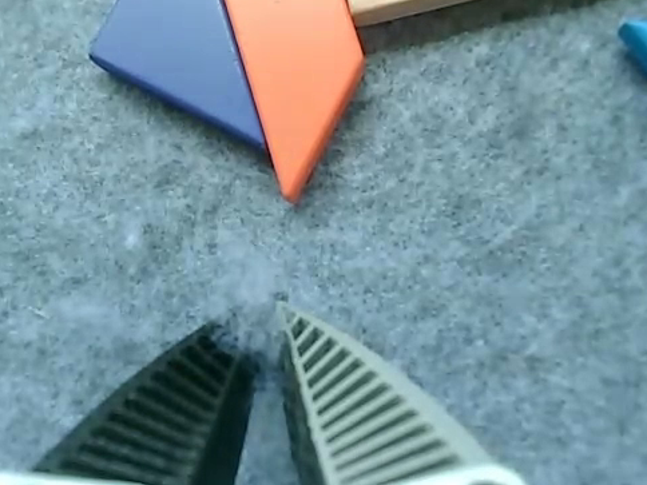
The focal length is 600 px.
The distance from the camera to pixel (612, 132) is 5.2 in.
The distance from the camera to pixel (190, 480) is 3.3 in.
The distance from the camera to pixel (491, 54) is 5.3 in.
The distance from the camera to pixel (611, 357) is 5.1 in.
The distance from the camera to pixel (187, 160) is 5.6 in.
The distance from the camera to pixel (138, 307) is 5.6 in.
